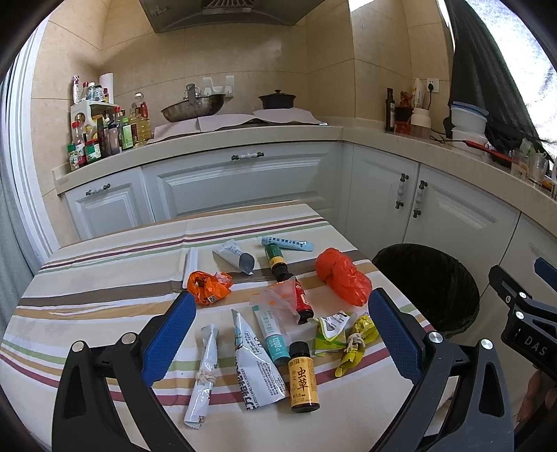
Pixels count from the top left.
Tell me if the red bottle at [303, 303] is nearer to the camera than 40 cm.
yep
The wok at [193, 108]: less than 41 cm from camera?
nope
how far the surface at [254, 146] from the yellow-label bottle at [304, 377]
73.0 cm
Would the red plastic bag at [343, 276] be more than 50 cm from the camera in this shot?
nope
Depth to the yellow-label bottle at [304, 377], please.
15.0 cm
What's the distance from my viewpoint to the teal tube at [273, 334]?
20.2 cm
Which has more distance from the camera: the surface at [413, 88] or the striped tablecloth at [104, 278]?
the surface at [413, 88]
